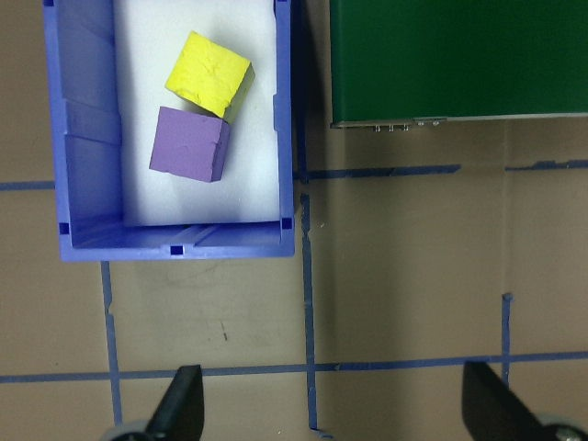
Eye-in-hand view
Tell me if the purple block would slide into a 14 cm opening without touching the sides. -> yes
